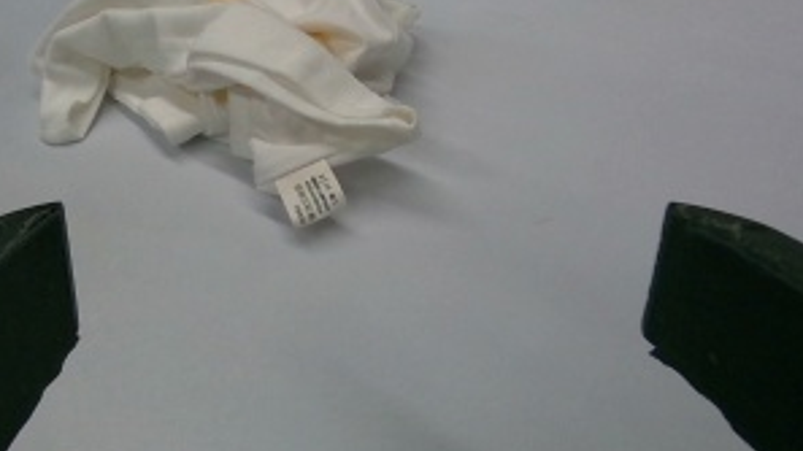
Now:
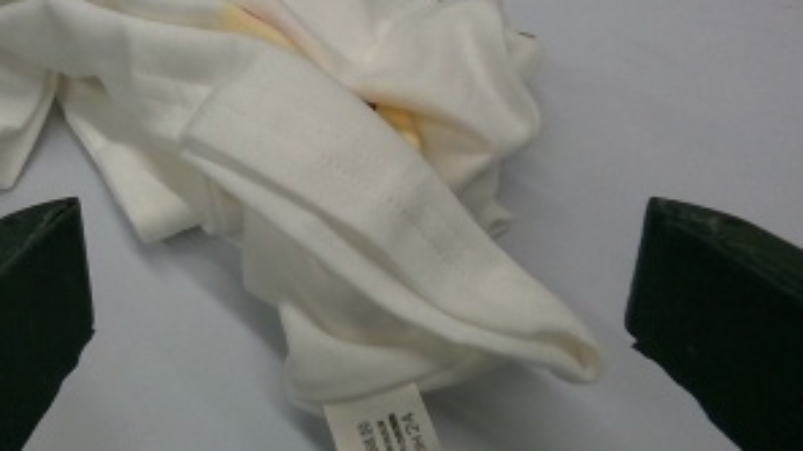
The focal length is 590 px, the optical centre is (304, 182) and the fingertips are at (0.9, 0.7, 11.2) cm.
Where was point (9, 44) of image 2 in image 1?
[79, 48]
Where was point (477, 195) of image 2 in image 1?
[376, 85]
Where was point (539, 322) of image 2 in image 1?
[385, 109]
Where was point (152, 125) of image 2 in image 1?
[171, 68]
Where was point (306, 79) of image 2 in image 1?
[253, 13]
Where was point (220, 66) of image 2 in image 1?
[207, 19]
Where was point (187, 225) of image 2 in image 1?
[196, 131]
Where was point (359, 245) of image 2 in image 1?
[284, 84]
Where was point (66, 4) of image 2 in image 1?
[115, 12]
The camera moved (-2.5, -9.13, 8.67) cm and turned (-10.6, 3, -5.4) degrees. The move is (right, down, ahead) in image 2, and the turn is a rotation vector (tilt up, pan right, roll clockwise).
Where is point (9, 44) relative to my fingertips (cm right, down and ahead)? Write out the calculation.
Same point in image 1: (79, 48)
Lens distortion: small
Without the rotation = (79, 48) rotated by (10.6, -3, 5.4) degrees = (47, -102)
Parallax in y = -102 - 44 = -146 px
Pixels from centre = -102 - 182 = -284 px
Depth = (focal length · move down - pixels from centre · move ahead) / parallax = (590 · (-9.13) - (-284) · 8.67) / (-146) = (-5386.7 - (-2462.28)) / (-146) = -2924.42 / (-146) = 20.0 cm
Right of the camera = (x - centre x) · depth / focal length = (9 - 304) · 20.0 / 590 = -10.0 cm
Down from the camera = (y - centre y) · depth / focal length = (44 - 182) · 20.0 / 590 = -4.7 cm
Offset = (right, down, depth) - fingertips = (-10.0, -4.7, 20.0) - (0.9, 0.7, 11.2) = (-10.9, -5.4, 8.8) cm
If I closed now, would that point be between the fingertips? no
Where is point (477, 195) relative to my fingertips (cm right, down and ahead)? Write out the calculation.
Same point in image 1: (376, 85)
Lens distortion: small
Without the rotation = (376, 85) rotated by (10.6, -3, 5.4) degrees = (362, -25)
Parallax in y = -25 - 195 = -220 px
Pixels from centre = -25 - 182 = -207 px
Depth = (focal length · move down - pixels from centre · move ahead) / parallax = (590 · (-9.13) - (-207) · 8.67) / (-220) = (-5386.7 - (-1794.69)) / (-220) = -3592.01 / (-220) = 16.3 cm
Right of the camera = (x - centre x) · depth / focal length = (477 - 304) · 16.3 / 590 = 4.8 cm
Down from the camera = (y - centre y) · depth / focal length = (195 - 182) · 16.3 / 590 = 0.4 cm
Offset = (right, down, depth) - fingertips = (4.8, 0.4, 16.3) - (0.9, 0.7, 11.2) = (3.9, -0.3, 5.1) cm
If I closed now, would that point be between the fingertips? no
